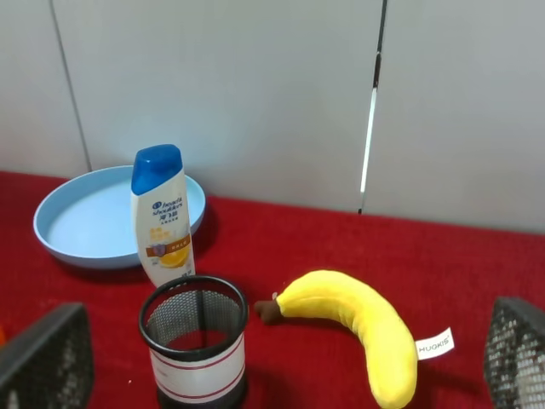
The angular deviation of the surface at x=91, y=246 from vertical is 89°.
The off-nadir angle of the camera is 56°.
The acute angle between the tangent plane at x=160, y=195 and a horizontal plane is 90°.
